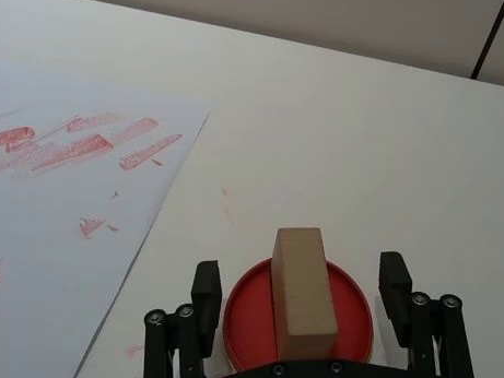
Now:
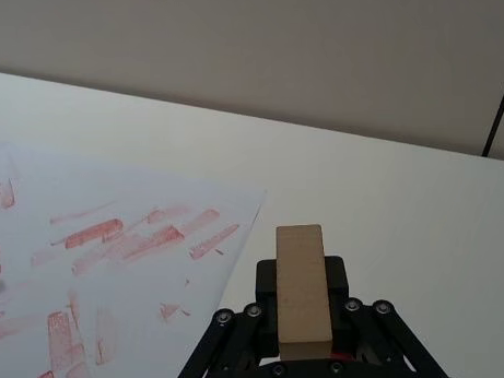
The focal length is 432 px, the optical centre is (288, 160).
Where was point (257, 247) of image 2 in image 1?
[203, 158]
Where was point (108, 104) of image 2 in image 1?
[22, 3]
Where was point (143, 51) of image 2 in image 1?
out of view
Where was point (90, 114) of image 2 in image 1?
out of view
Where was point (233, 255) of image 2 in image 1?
[173, 166]
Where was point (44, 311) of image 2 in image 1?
out of view
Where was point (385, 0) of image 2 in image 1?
out of view
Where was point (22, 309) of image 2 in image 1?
out of view
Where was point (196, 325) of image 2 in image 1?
[125, 242]
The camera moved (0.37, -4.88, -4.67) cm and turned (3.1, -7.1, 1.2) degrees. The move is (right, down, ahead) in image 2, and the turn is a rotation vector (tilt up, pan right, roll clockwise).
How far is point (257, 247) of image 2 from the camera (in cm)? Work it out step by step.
Same point in image 1: (203, 158)
Lens distortion: small
Corrected for the turn = (203, 158) rotated by (-3.1, 7.1, -1.2) degrees = (258, 182)
Disparity in y = 182 - 247 = -65 px
Pixels from centre = 182 - 160 = 22 px
Depth = (focal length · move down - pixels from centre · move ahead) / disparity = (432 · (-4.88) - 22 · (-4.67)) / (-65) = (-2108.16 - (-102.74)) / (-65) = -2005.42 / (-65) = 30.9 cm
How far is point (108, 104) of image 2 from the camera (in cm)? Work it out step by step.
Same point in image 1: (22, 3)
Lens distortion: small
Corrected for the turn = (22, 3) rotated by (-3.1, 7.1, -1.2) degrees = (92, 43)
Disparity in y = 43 - 104 = -61 px
Pixels from centre = 43 - 160 = -117 px
Depth = (focal length · move down - pixels from centre · move ahead) / disparity = (432 · (-4.88) - (-117) · (-4.67)) / (-61) = (-2108.16 - 546.39) / (-61) = -2654.55 / (-61) = 43.5 cm
